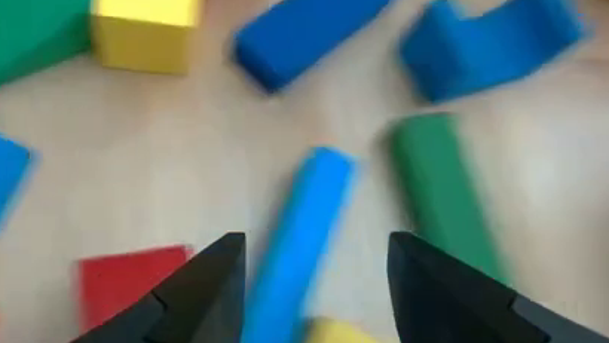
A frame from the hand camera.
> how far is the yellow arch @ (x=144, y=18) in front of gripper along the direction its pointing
about 5.5 cm
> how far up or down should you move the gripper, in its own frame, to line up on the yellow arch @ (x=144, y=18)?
4.6 cm up
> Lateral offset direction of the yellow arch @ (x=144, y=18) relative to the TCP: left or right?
left
